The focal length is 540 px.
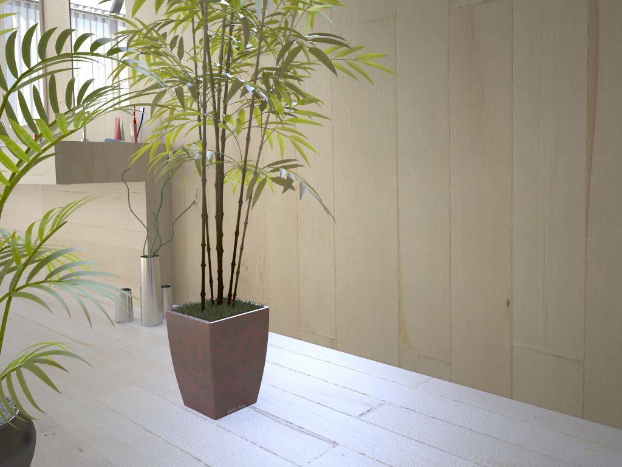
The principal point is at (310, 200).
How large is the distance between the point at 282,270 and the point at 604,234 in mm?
1141

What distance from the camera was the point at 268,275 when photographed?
2126 mm

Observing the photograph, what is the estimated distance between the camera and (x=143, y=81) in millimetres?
2677

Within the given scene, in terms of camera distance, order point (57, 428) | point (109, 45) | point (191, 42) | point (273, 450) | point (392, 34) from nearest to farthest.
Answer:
1. point (273, 450)
2. point (57, 428)
3. point (392, 34)
4. point (191, 42)
5. point (109, 45)

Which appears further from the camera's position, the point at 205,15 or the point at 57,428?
the point at 57,428

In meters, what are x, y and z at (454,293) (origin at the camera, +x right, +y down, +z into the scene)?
(0.42, 0.27, 1.58)

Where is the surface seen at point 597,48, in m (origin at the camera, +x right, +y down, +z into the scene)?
(0.69, -0.37, 1.29)

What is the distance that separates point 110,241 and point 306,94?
170 centimetres

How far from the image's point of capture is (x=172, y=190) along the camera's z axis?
8.37ft

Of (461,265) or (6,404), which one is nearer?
(6,404)

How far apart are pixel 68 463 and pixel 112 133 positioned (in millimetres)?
2037

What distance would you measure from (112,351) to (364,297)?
3.04ft

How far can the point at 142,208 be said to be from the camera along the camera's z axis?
2.49 meters

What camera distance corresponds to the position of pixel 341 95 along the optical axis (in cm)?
183

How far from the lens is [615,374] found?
1.30m

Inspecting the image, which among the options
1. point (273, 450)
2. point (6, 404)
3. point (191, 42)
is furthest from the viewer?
point (191, 42)

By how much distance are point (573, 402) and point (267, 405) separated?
31.2 inches

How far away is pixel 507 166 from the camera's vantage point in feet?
4.76

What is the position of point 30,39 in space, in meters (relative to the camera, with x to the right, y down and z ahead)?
(-0.56, -0.32, 1.07)

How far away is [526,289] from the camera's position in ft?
4.70

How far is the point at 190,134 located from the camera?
2429mm

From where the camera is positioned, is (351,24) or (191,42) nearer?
(351,24)

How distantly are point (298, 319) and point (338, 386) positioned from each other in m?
0.47
